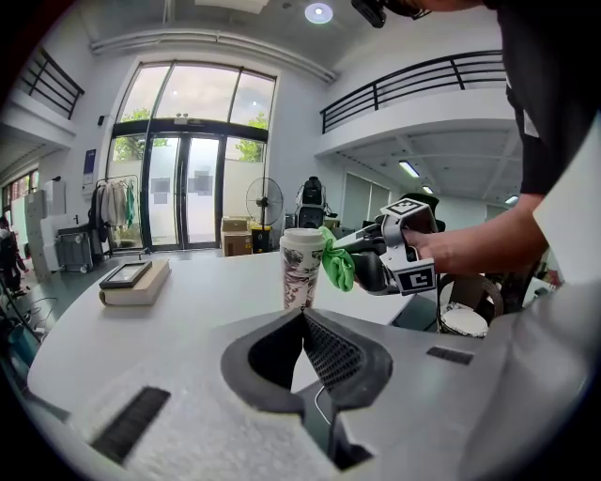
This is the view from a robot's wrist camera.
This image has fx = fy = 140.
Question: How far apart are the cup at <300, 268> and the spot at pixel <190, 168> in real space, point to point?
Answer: I'd say 332 cm.

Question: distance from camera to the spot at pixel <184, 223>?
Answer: It's roughly 242 cm from the lens.

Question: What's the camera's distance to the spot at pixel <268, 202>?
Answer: 234 cm, roughly.

